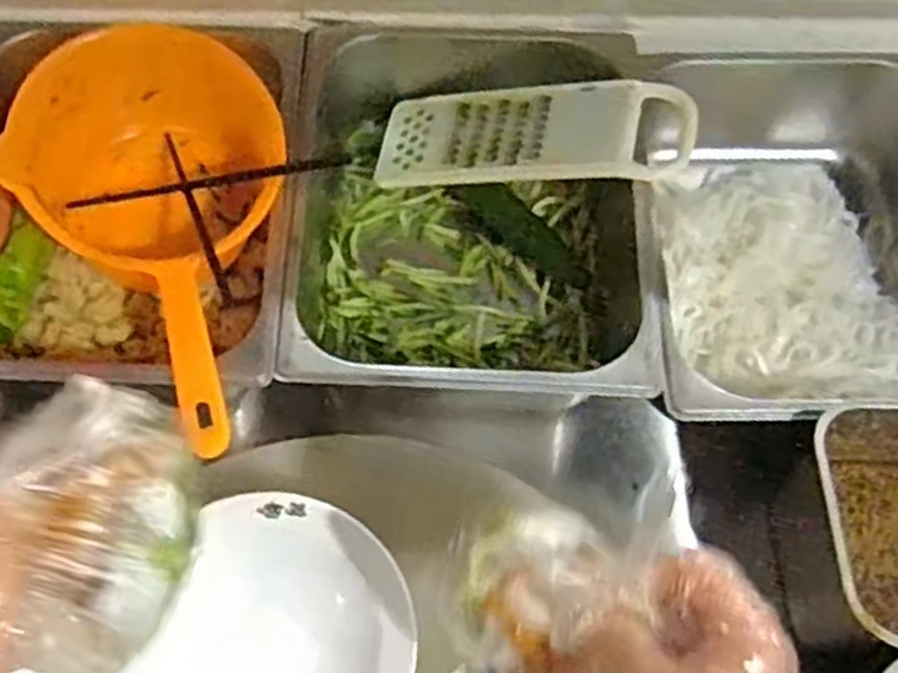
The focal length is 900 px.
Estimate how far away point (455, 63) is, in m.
0.665
